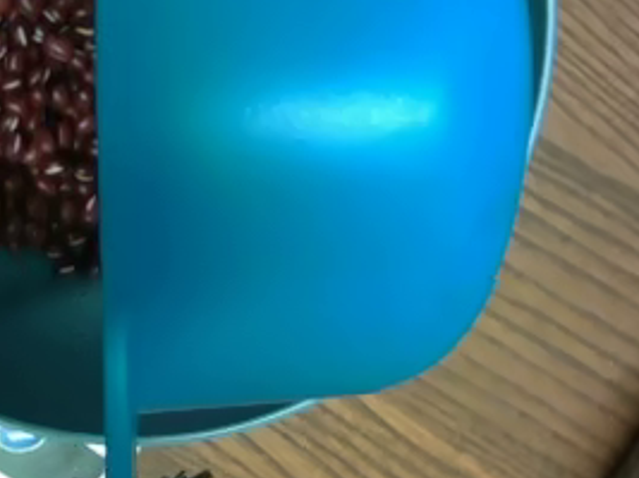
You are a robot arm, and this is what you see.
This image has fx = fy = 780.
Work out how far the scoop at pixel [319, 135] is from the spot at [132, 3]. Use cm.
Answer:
Best guess: 2.3 cm.
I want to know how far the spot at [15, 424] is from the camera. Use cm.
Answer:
It's 14.5 cm away.
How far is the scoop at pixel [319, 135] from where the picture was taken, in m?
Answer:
Its depth is about 0.082 m.
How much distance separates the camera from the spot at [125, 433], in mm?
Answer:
74 mm from the camera.
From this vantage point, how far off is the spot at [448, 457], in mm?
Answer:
That's 304 mm.
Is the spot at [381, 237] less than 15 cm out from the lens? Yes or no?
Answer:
Yes
